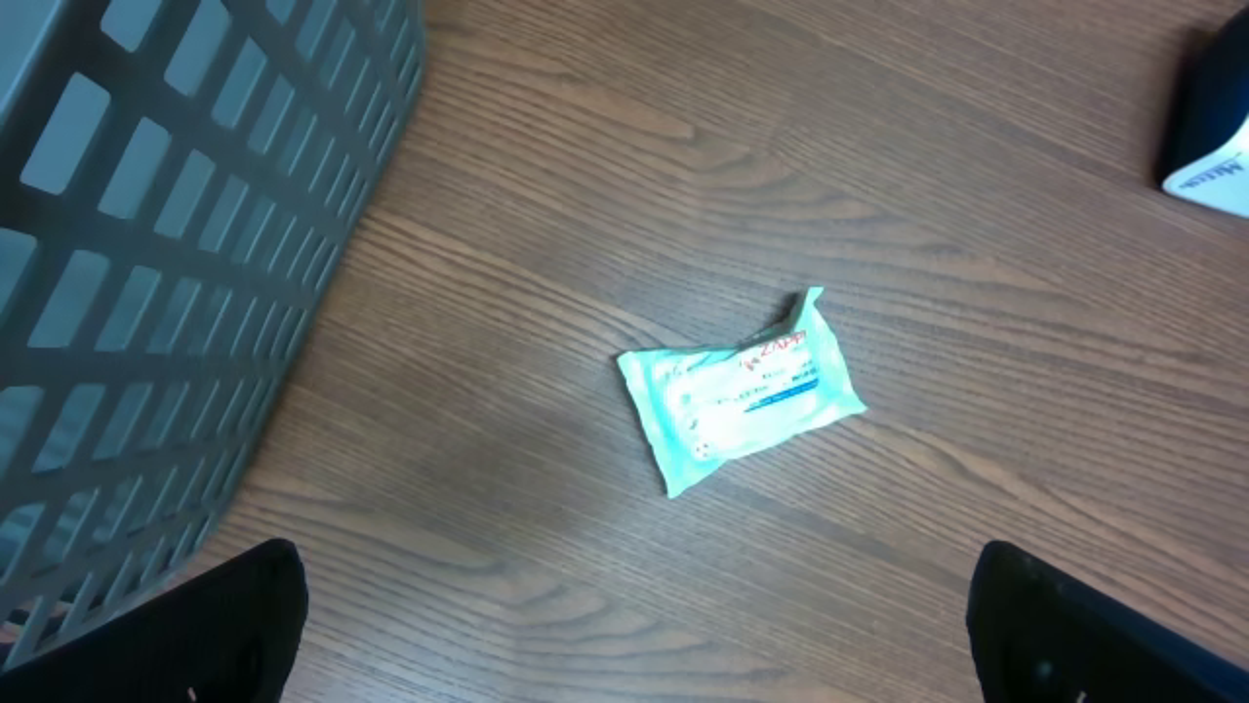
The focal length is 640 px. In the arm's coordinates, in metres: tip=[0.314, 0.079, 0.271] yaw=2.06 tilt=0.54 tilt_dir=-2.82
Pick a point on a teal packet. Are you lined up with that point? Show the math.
Teal packet: pixel (726, 399)
Spot straight below the gripper: (576, 447)
Gap right in the image: about 0.082 m
Gap up in the image: about 0.029 m
Image right, in the arm's axes = (cos(yaw), sin(yaw)) = (cos(2.06), sin(2.06)) = (-0.470, 0.883)
Image up, in the arm's axes = (-sin(yaw), cos(yaw)) = (-0.883, -0.470)
Move = gap right * image right + gap up * image up = 0.082 * (-0.470, 0.883) + 0.029 * (-0.883, -0.470) = (-0.064, 0.059) m
Goal = tip + move = (0.314, 0.079) + (-0.064, 0.059) = (0.250, 0.138) m
Length of the move = sqrt((-0.064)^2 + 0.059^2) = 0.087 m
Lined up (within 0.02 m)? 0.087 >= 0.02, so no
